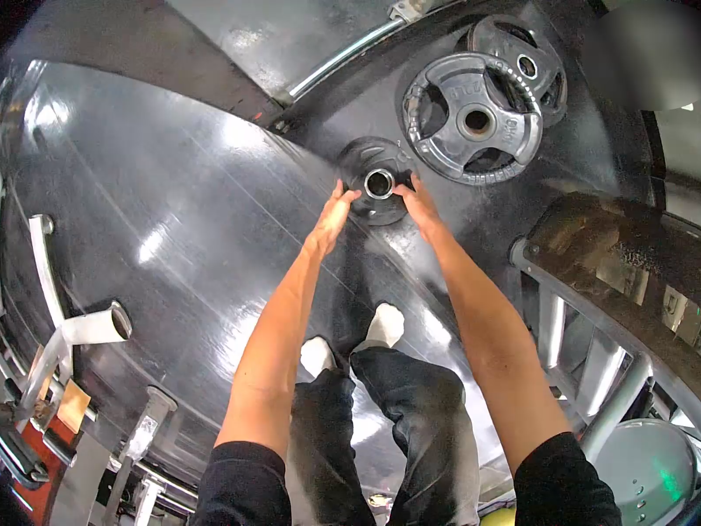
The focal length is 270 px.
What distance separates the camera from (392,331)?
28.68 inches

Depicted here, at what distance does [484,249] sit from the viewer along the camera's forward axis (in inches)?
27.25

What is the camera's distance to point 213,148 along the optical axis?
549mm

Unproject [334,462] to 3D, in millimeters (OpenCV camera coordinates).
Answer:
(-26, 290, 313)

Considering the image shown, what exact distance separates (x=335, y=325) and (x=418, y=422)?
1.391 feet

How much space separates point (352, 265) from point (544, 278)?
494 mm

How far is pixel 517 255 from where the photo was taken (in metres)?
0.67

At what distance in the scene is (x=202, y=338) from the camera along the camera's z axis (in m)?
0.75

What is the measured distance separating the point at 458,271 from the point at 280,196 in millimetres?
442

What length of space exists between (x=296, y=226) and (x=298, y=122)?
251mm

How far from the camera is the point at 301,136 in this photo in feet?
1.81

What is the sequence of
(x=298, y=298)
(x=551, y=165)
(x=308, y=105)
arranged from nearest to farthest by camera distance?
(x=298, y=298)
(x=308, y=105)
(x=551, y=165)

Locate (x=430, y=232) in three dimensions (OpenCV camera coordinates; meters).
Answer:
(0.129, -0.050, 0.419)

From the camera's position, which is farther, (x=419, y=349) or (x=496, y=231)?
(x=419, y=349)

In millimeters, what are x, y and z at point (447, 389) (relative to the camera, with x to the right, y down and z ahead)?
(143, 187, 348)

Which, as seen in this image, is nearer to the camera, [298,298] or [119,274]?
[298,298]

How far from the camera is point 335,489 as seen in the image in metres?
0.30

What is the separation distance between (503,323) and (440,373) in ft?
0.61

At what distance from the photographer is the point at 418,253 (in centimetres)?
68.2

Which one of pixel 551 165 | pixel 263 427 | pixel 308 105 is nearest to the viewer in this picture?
pixel 263 427

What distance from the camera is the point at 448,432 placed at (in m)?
0.30

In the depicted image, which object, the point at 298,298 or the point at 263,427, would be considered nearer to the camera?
the point at 263,427

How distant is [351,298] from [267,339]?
0.44 meters
